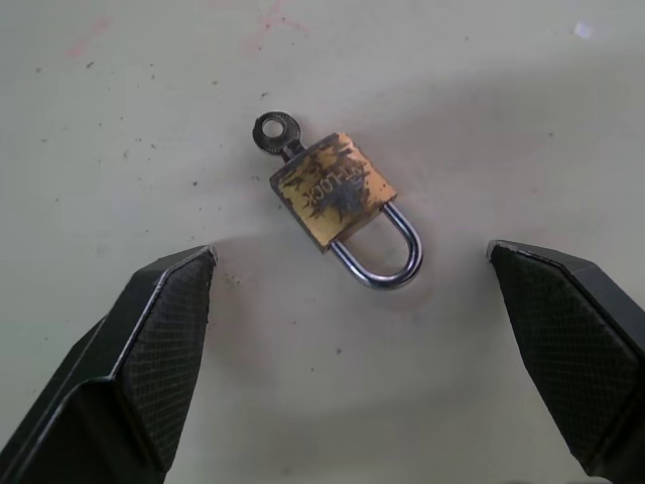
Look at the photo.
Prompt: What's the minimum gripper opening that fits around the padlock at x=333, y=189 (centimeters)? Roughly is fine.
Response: 2

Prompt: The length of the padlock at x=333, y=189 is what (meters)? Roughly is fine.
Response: 0.06

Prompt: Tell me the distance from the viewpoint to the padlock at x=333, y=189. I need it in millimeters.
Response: 98

